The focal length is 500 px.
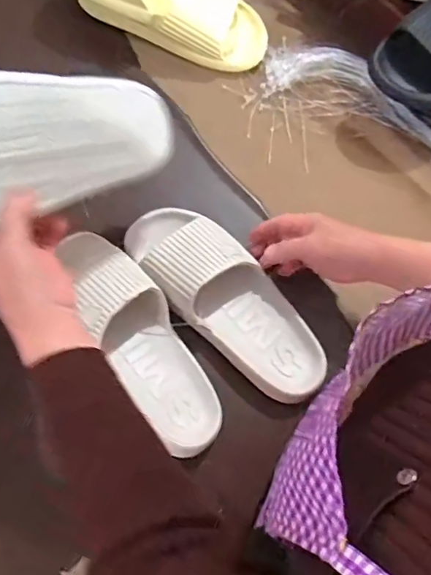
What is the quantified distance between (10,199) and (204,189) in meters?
0.29

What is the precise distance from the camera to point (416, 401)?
281mm

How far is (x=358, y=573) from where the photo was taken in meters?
0.20

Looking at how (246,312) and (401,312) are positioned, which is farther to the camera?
(246,312)

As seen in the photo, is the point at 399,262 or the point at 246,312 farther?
the point at 246,312

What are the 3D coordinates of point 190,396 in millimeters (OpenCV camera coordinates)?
(-28, 116, 537)

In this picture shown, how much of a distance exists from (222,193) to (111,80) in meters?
0.21

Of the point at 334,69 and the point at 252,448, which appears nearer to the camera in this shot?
the point at 252,448

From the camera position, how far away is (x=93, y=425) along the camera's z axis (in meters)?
0.56

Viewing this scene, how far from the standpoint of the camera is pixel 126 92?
47.1cm

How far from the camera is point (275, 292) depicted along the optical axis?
1.925 ft

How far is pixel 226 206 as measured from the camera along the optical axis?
2.080 feet

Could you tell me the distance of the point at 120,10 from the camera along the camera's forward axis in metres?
0.64

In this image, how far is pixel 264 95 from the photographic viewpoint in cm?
67.5

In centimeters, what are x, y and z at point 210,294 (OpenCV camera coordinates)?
(-0.8, 0.7, 58.0)

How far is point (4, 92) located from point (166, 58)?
1.186 feet

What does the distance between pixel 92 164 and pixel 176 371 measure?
235 millimetres

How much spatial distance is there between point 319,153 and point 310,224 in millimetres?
160

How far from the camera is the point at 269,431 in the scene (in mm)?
554

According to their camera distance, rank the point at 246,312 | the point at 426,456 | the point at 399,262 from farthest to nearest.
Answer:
the point at 246,312 → the point at 399,262 → the point at 426,456

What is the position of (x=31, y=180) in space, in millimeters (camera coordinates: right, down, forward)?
(-149, -87, 399)

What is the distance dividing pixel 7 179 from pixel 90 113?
104mm

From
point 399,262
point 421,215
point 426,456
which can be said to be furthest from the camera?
point 421,215
